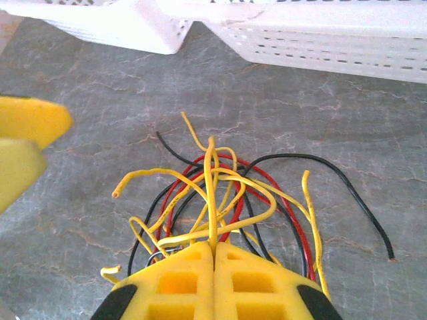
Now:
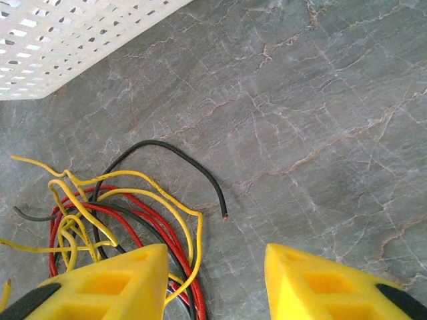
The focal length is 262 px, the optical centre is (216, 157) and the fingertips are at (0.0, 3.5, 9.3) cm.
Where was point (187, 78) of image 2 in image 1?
[400, 139]
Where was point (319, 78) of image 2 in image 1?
out of view
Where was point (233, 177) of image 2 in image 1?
[394, 240]
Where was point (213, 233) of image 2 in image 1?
[345, 267]
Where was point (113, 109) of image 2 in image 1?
[309, 113]
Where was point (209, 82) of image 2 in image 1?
[420, 155]
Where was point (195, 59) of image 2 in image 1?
[417, 130]
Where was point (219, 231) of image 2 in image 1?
[351, 269]
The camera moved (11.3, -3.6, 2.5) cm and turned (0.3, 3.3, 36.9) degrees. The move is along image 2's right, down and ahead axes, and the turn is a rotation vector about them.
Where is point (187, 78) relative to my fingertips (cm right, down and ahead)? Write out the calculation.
In image 1: (400, 139)
Lens distortion: small
With the camera's turn undone = (400, 139) rotated by (-0.3, -3.3, -36.9) degrees = (334, 42)
Shift in x = 334 - 187 = 147 px
Pixels from centre = 334 - 216 = 118 px
Depth = (focal length * move right - pixels from centre * move ahead) / shift = (262 * 11.3 - 118 * 2.5) / 147 = (2960.6 - 295) / 147 = 2665.6 / 147 = 18.1 cm
Right of the camera = (x - centre x) * depth / focal length = (187 - 216) * 18.1 / 262 = -2.0 cm
Down from the camera = (y - centre y) * depth / focal length = (78 - 157) * 18.1 / 262 = -5.5 cm
Offset = (right, down, depth) - fingertips = (-2.0, -5.5, 18.1) - (0.0, 3.5, 9.3) = (-2.0, -9.0, 8.8) cm
Between the fingers? no
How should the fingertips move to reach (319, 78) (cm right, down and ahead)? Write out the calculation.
In image 1: out of view, so can't triangulate
Estimated depth ≈ 14.2 cm
Right of the camera = (x - centre x) * depth / focal length = (319 - 216) * 14.2 / 262 = 5.6 cm
Down from the camera = (y - centre y) * depth / focal length = (78 - 157) * 14.2 / 262 = -4.3 cm
Offset = (right, down, depth) - fingertips = (5.6, -4.3, 14.2) - (0.0, 3.5, 9.3) = (5.6, -7.8, 4.9) cm
Between the fingers? no
